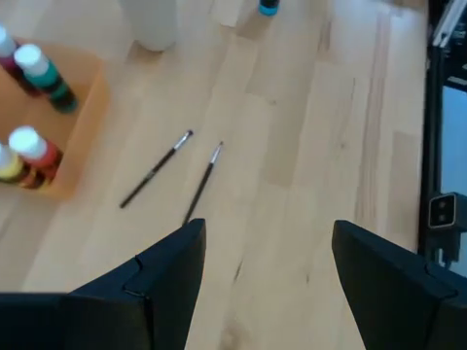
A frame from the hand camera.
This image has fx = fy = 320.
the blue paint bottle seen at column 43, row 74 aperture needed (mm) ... 31
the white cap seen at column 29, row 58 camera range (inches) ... 13
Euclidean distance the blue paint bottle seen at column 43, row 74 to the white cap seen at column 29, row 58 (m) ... 0.02
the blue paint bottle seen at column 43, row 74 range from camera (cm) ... 36
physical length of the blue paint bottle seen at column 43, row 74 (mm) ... 99
